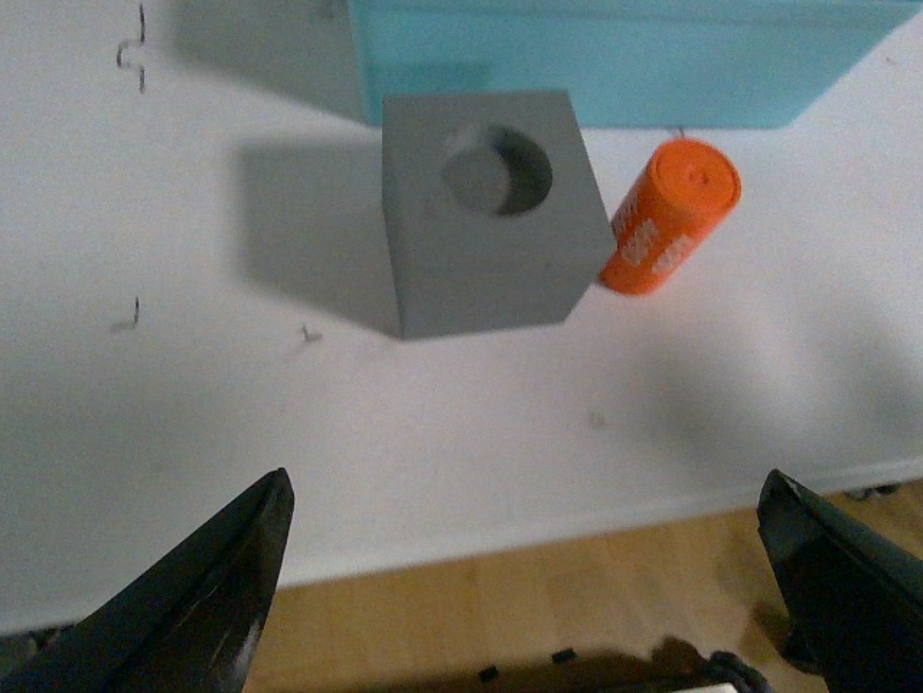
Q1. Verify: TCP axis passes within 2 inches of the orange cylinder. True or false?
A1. false

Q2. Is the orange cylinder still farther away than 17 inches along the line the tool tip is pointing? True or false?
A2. false

